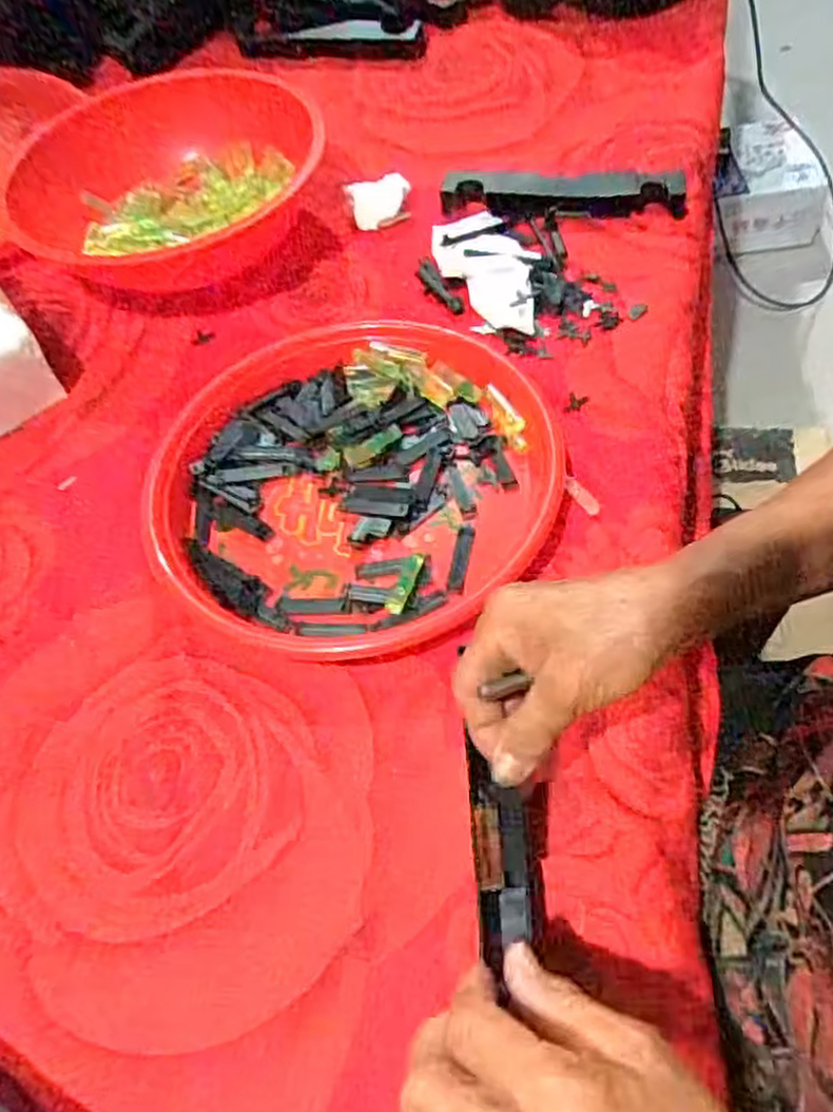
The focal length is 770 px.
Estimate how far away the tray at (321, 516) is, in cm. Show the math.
Edges: (143, 494), (566, 491)
Actual size ≈ 27.0 cm
Size in pixels = √((566 - 143)² + (494 - 491)²) = 423 px
Distance = focal length × actual size / size in pixels = 770 × 27.0 / 423 = 49.1 cm
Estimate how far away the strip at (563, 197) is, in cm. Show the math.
Edges: (440, 194), (687, 194)
Actual size ≈ 19.6 cm
Size in pixels = 687 - 440 = 247 px
Distance = focal length × actual size / size in pixels = 770 × 19.6 / 247 = 61.1 cm
